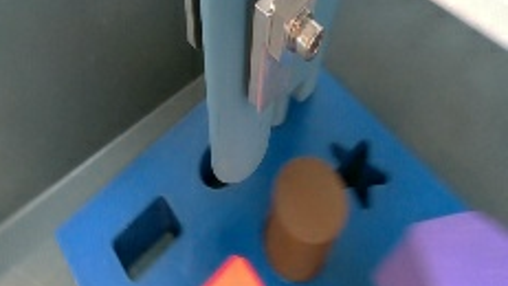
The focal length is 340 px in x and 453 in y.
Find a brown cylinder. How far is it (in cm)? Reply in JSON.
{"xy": [308, 205], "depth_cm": 18.9}
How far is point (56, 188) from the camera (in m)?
0.305
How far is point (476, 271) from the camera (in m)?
0.122
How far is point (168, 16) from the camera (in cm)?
31.6
